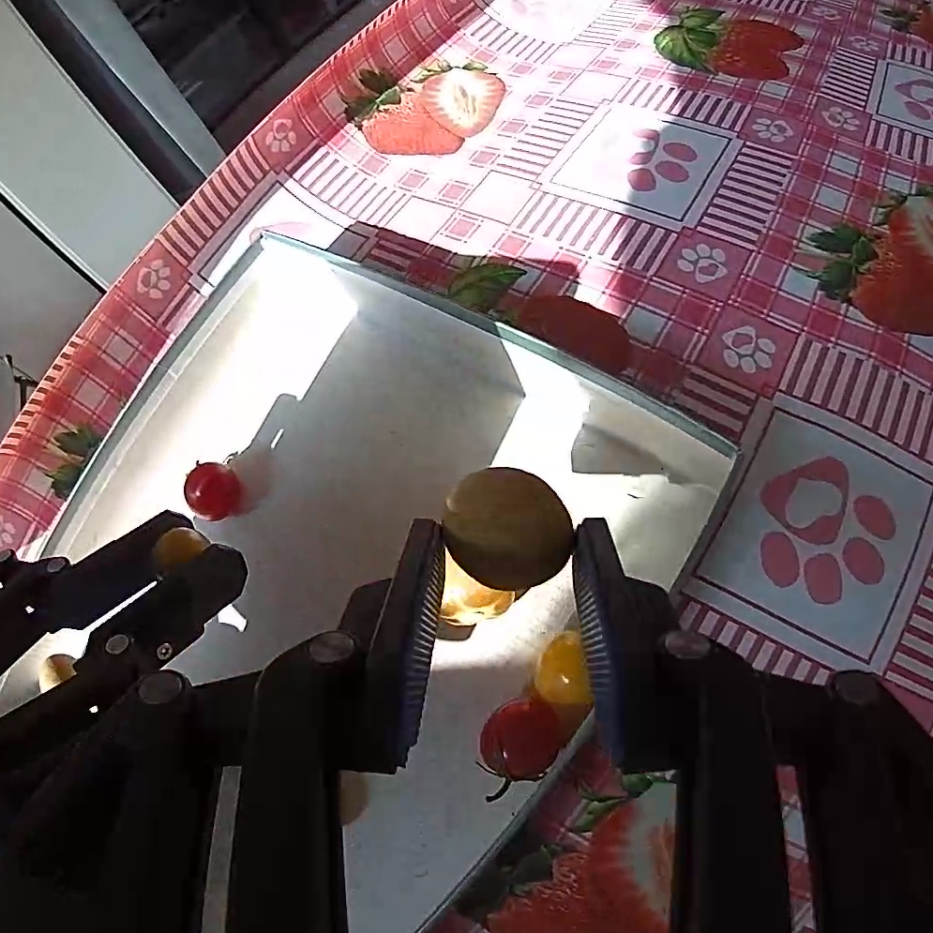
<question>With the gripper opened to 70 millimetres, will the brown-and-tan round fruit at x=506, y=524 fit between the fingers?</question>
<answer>yes</answer>
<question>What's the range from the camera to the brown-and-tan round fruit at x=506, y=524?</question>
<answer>114 millimetres</answer>
